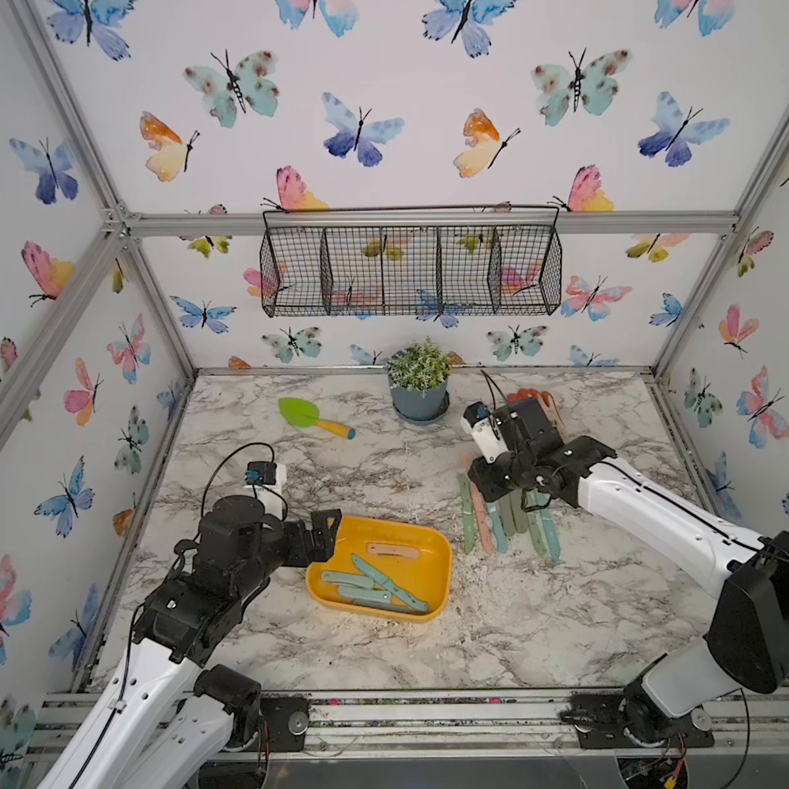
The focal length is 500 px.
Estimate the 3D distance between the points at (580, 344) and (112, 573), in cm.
114.2
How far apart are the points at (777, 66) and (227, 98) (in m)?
0.874
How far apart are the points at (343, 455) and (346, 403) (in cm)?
14.9
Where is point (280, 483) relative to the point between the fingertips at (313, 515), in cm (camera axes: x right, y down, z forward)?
-2.9, -6.0, -9.1
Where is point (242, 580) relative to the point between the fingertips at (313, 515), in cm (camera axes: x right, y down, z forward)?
-5.0, 4.0, -18.2
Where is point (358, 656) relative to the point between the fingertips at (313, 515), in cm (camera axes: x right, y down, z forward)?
6.2, 24.7, 6.7
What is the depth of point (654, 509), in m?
0.519
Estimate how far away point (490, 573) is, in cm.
91.1
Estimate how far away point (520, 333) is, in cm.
121.8
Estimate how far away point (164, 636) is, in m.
0.501
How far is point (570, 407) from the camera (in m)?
1.163
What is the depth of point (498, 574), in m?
0.909
